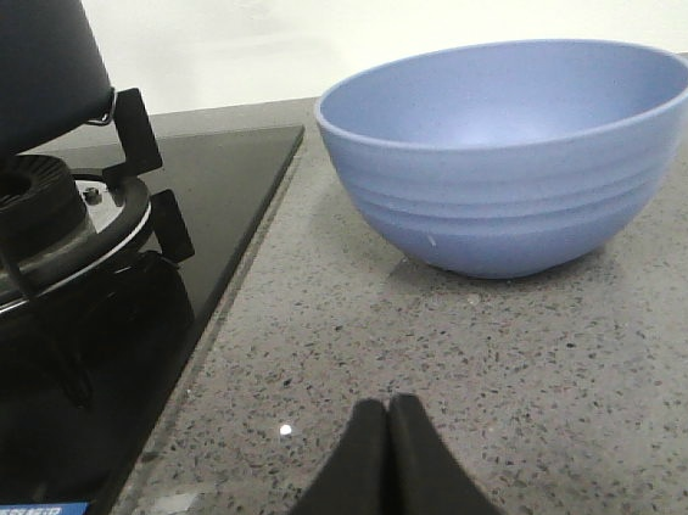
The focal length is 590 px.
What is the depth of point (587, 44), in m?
0.280
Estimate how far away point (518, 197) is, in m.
0.192
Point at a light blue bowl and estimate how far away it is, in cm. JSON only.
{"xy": [512, 160], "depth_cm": 18.2}
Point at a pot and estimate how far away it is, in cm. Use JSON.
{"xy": [42, 62], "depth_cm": 27.3}
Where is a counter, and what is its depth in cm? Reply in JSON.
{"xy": [583, 402], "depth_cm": 18.8}
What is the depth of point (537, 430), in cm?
18.1
